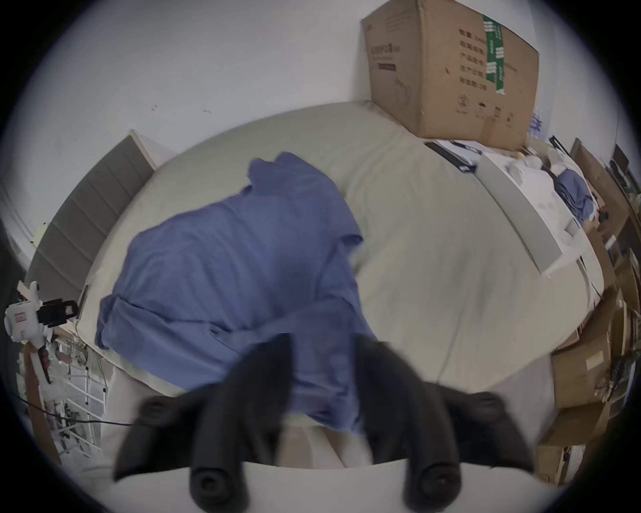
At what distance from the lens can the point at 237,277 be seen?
0.26 m

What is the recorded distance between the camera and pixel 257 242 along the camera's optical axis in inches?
11.03

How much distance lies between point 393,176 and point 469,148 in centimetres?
31.2

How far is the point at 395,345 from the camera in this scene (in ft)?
0.62

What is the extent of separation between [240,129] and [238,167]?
1.710ft

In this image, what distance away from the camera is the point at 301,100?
2.630 feet

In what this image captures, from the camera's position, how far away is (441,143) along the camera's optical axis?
0.41 metres

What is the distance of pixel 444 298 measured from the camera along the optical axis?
0.21 m

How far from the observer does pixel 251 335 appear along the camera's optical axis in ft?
0.68

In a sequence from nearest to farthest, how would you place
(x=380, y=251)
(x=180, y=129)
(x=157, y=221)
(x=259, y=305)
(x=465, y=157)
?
(x=259, y=305) < (x=380, y=251) < (x=465, y=157) < (x=157, y=221) < (x=180, y=129)

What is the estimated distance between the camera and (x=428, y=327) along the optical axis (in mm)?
193

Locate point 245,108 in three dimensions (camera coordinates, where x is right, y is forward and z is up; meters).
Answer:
(-0.420, 0.800, 0.833)

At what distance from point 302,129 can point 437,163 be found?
46.8cm

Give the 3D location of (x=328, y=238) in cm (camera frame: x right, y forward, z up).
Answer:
(1.1, 25.7, 2.5)

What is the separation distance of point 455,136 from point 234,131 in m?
1.00

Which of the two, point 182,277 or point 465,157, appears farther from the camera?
point 465,157

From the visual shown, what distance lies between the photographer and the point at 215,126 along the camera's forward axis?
851 millimetres

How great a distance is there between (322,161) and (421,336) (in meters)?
0.41

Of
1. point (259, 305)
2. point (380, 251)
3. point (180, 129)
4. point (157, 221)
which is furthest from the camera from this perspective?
point (180, 129)

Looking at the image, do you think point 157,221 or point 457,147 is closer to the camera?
point 457,147

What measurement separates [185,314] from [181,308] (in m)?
0.02

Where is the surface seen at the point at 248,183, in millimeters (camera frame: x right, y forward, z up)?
(-174, 418, 178)

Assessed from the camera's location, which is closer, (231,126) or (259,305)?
(259,305)
